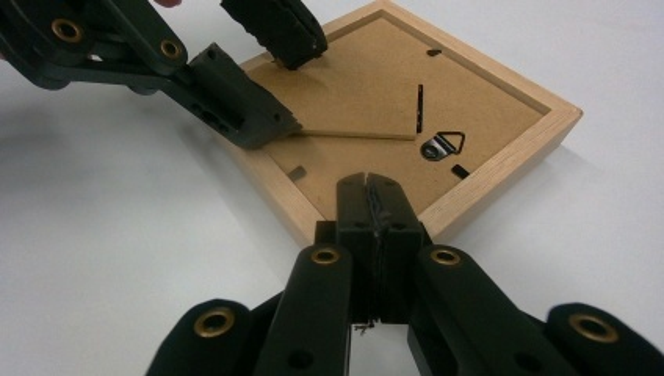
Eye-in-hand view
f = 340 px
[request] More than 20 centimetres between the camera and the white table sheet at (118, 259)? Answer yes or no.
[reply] No.
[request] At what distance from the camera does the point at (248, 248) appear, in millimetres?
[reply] 142 millimetres.
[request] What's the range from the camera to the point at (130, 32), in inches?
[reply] 3.2 inches.
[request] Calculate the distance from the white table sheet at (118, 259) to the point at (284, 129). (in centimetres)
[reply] 9.1 centimetres.
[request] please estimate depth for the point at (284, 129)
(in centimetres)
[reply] 11.8 centimetres.
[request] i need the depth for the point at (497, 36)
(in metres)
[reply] 0.217 metres.
